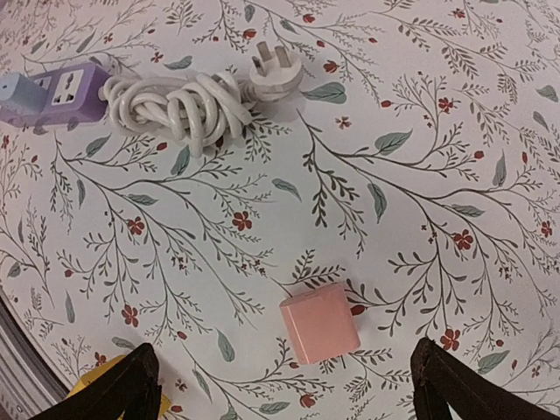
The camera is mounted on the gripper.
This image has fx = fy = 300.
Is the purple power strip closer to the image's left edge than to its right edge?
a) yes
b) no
a

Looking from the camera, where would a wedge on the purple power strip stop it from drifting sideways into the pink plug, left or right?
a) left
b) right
b

